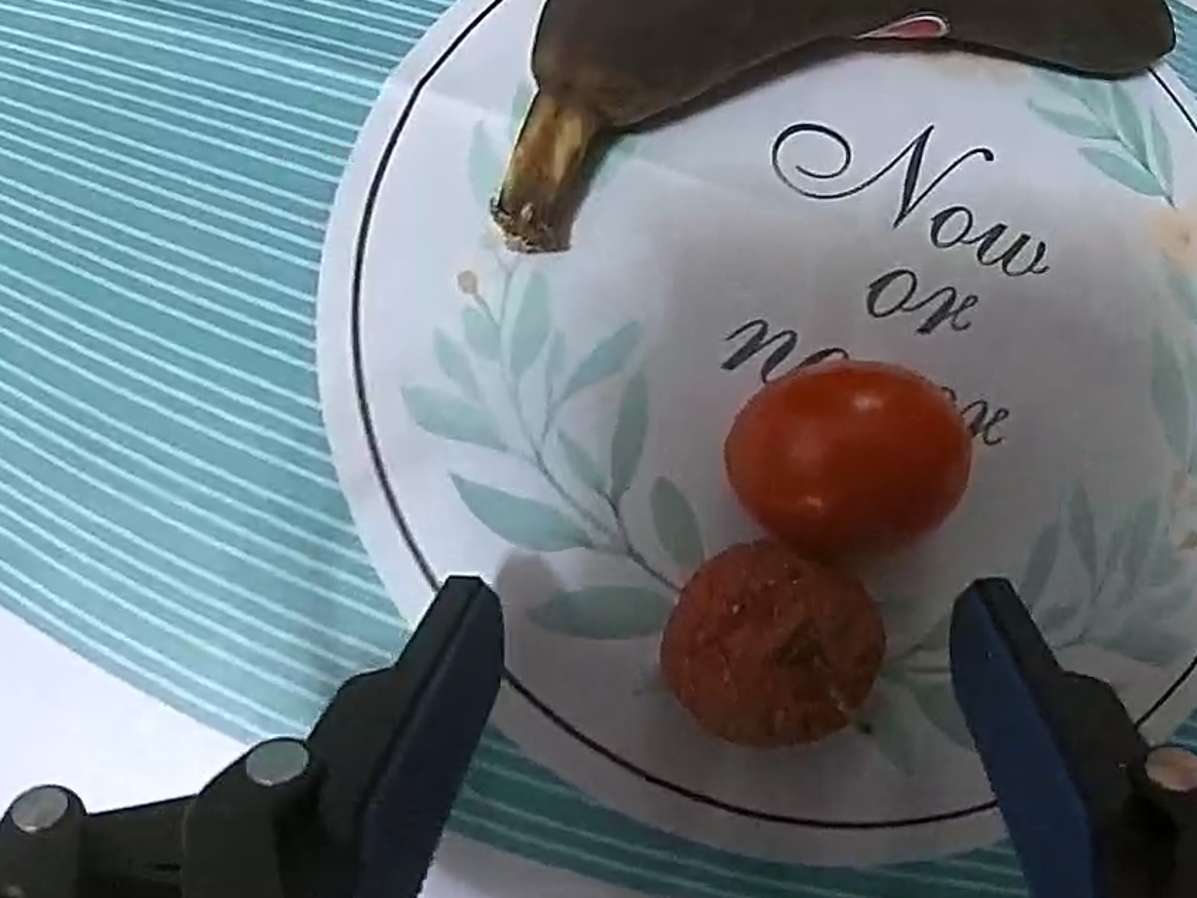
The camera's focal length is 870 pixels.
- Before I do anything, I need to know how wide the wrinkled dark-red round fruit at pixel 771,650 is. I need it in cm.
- My estimate is 3.0 cm.
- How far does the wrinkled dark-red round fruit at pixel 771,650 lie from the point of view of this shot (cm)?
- Approximately 11.1 cm.
